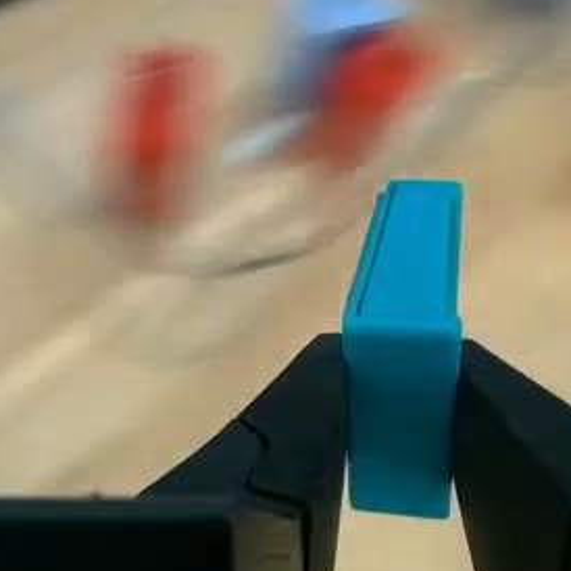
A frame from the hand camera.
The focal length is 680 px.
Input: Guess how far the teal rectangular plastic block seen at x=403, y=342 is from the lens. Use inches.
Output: 3.5 in.
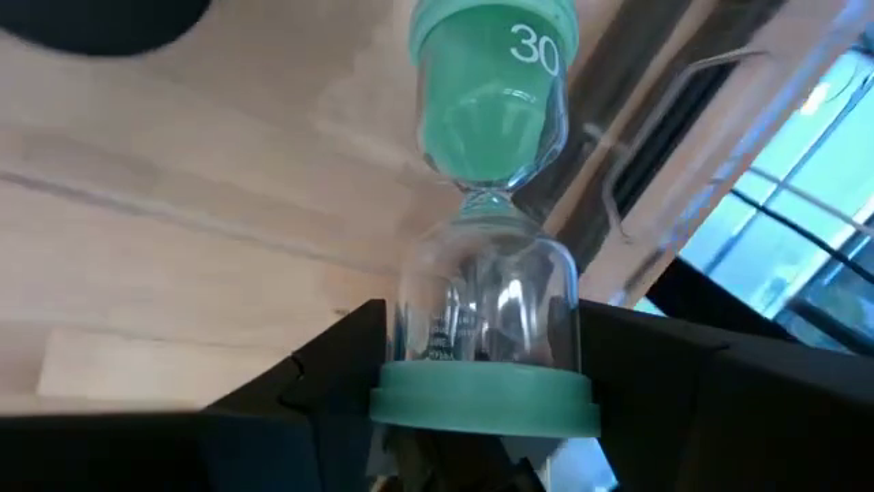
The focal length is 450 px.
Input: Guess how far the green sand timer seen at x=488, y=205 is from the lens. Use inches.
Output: 3.7 in.
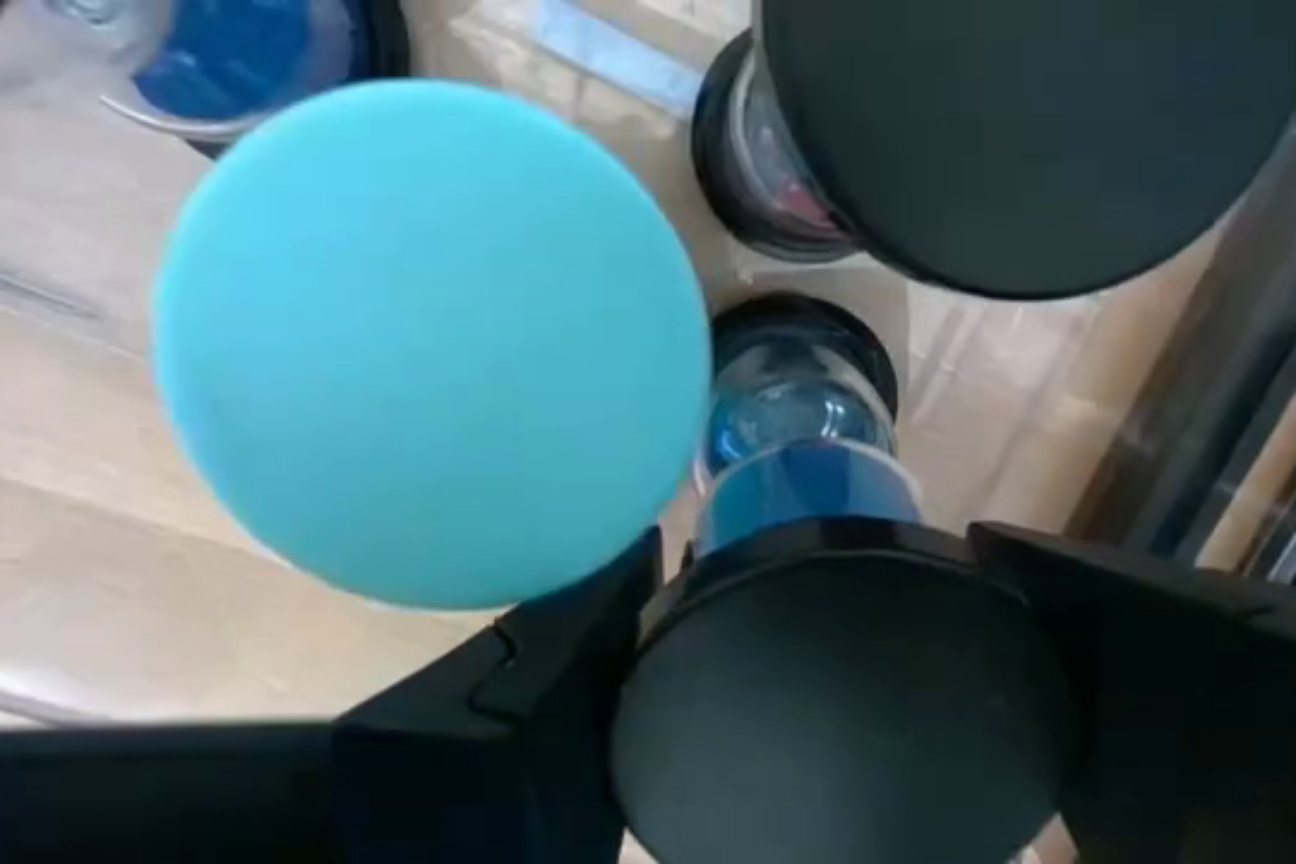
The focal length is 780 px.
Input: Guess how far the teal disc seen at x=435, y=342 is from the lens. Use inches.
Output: 2.4 in.
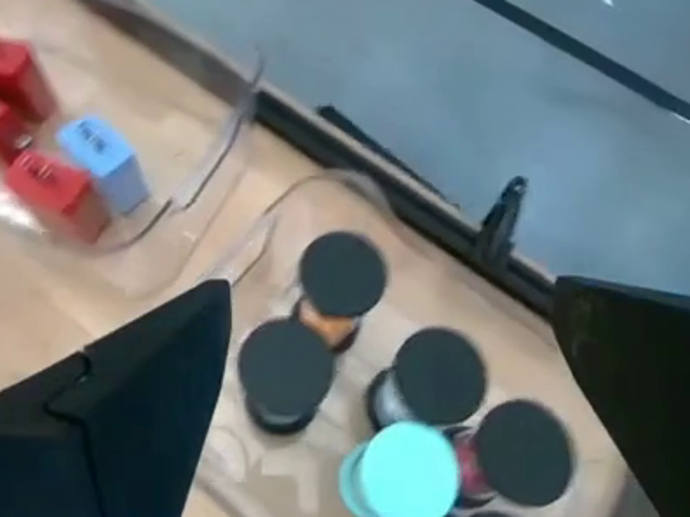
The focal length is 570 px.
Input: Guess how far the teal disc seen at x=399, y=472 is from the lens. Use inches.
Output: 9.9 in.
